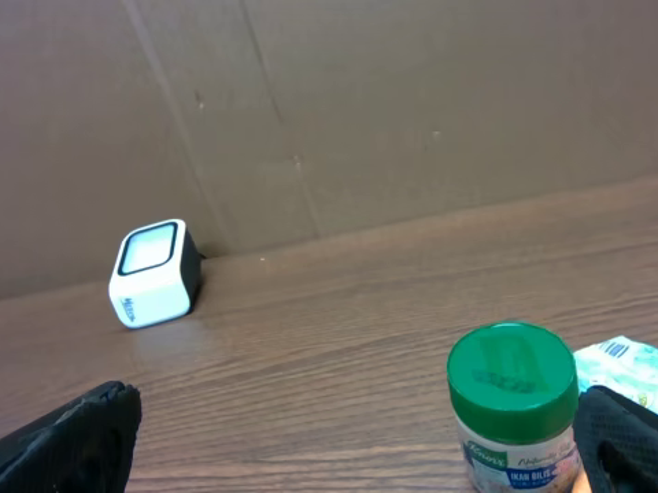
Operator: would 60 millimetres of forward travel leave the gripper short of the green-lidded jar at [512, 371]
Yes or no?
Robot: Yes
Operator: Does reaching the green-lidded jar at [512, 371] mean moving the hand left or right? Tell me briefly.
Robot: Should be right.
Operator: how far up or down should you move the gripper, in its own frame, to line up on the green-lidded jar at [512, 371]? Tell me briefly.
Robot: Move 81 millimetres down.
